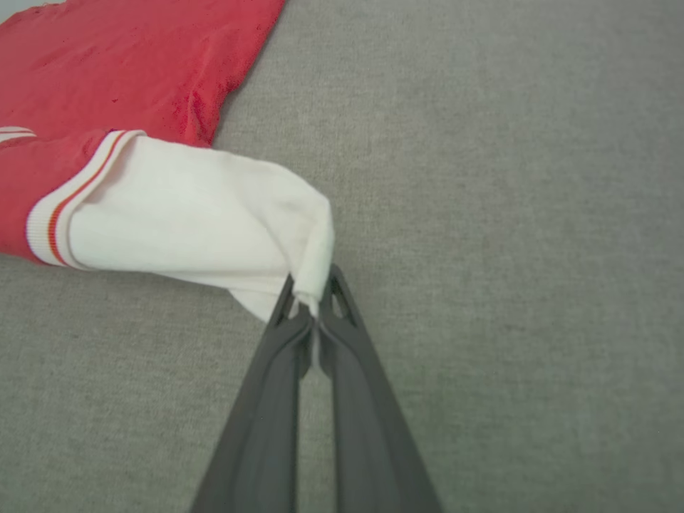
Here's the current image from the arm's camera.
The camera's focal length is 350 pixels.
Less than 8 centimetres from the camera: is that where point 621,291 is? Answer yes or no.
No
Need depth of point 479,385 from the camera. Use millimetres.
142 millimetres
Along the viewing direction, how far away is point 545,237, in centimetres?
17 centimetres
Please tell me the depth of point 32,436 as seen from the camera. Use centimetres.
14 centimetres
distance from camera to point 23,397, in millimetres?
147 millimetres
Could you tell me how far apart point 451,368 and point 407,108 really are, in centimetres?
14 centimetres
